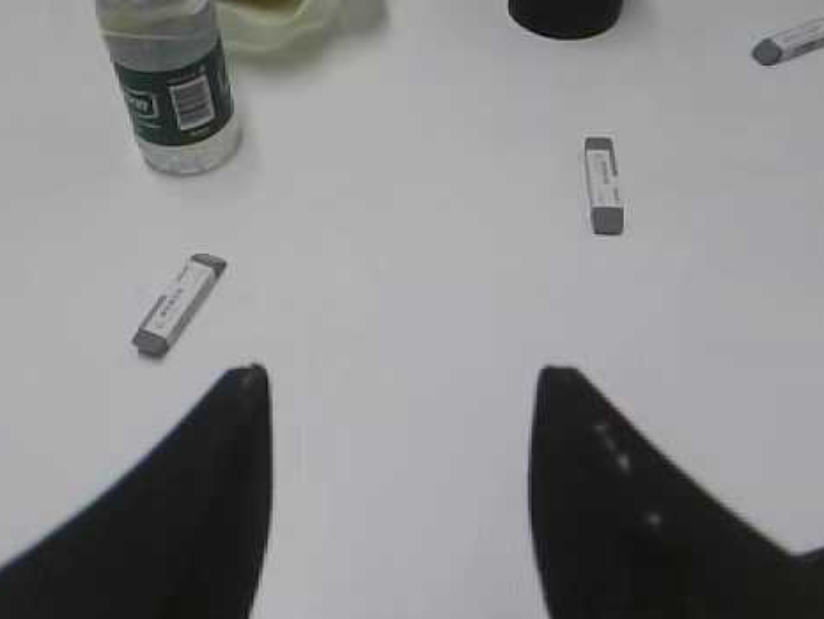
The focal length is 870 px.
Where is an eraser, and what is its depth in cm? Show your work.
Position in the image: (179, 304)
Opposite edges: (143, 353), (213, 255)
Span in pixels = sqrt((213 - 143)^2 + (353 - 255)^2) = 120 px
Physical span ≈ 6.2 cm
Depth = focal length * physical span / span in pixels = 870 * 6.2 / 120 = 45.0 cm
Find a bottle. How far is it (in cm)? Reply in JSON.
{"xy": [169, 50], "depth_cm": 44.3}
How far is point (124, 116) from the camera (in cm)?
54.3
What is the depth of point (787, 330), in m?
0.42
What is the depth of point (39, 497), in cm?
37.4
